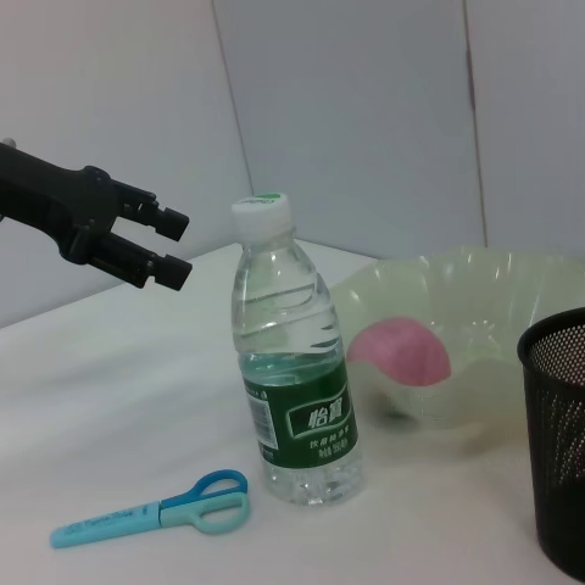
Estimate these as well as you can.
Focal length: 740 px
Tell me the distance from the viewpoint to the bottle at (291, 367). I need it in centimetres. About 39.2cm
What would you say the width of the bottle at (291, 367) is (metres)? About 0.058m
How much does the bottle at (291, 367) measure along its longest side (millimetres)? About 177mm
